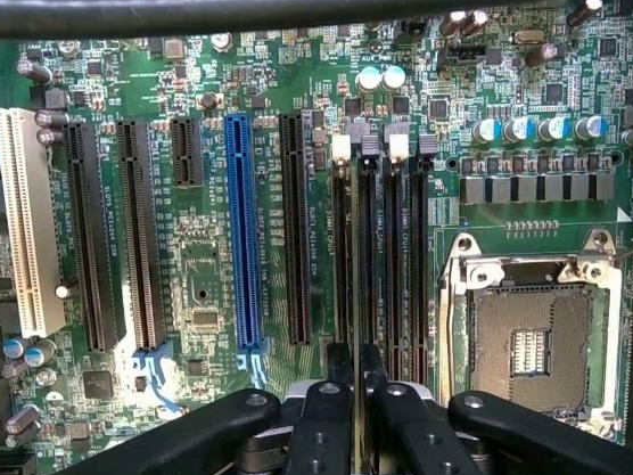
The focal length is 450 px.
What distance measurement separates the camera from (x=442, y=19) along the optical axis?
17.0 cm

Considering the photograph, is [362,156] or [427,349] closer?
[362,156]

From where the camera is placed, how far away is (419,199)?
177 millimetres

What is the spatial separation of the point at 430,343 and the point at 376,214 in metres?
0.059

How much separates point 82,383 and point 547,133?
0.705 feet

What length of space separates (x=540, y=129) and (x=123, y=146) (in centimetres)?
16.1

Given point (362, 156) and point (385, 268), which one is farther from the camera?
point (385, 268)

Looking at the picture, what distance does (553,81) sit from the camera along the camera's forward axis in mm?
175

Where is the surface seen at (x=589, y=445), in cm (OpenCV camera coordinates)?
(5.2, 4.0, 8.4)

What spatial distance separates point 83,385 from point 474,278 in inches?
6.66

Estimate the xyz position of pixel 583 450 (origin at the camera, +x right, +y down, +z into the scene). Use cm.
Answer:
(5.0, 4.0, 8.3)

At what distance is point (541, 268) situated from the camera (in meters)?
0.182

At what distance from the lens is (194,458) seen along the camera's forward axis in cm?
8.8

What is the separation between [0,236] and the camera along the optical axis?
0.591 feet

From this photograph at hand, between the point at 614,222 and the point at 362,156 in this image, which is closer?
the point at 362,156

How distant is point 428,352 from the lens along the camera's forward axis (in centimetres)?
18.7

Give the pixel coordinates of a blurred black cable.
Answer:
(296, 7)

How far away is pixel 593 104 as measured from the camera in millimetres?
176
